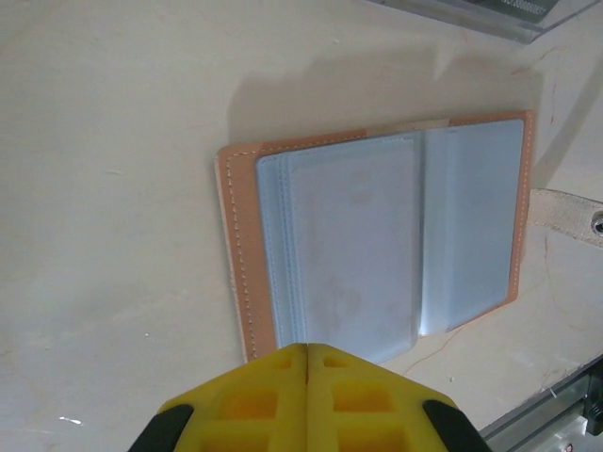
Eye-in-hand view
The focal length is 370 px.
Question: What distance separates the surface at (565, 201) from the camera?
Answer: Roughly 186 millimeters

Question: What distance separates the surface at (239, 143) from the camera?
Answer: Roughly 121 millimeters

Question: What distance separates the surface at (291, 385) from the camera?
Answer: Roughly 70 millimeters

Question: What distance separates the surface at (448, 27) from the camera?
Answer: Roughly 149 millimeters

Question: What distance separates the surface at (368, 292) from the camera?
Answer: Roughly 148 millimeters

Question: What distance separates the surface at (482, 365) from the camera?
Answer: Roughly 221 millimeters

